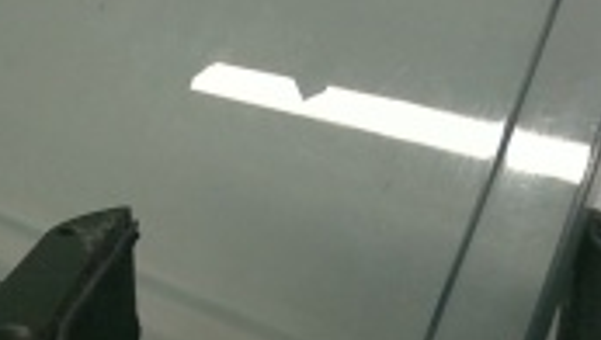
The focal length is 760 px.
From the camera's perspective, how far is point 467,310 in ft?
0.363

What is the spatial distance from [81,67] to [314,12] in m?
0.052

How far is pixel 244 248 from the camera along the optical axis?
13.4 centimetres

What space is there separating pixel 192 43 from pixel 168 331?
5.8 centimetres

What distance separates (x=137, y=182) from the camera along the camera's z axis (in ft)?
0.473

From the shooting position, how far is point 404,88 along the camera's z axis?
5.29 inches

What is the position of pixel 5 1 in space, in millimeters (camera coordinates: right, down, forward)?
(-68, -39, 175)

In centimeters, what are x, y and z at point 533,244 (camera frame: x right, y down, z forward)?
(3.3, 1.1, 10.6)

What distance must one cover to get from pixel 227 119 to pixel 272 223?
0.077ft

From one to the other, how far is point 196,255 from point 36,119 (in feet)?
0.167

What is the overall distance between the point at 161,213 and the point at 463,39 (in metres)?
0.063

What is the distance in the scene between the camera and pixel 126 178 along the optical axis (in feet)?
0.474

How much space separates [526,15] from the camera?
132 millimetres

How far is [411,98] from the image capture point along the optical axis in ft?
0.437

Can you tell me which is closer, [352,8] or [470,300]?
[470,300]

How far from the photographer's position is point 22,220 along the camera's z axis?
0.148 metres

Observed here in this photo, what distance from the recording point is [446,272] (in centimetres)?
12.1

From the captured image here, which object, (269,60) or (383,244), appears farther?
(269,60)

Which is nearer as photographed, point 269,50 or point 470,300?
point 470,300

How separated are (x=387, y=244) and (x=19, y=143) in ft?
0.273

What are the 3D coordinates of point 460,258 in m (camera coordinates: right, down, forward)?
(0.026, 0.014, 0.121)
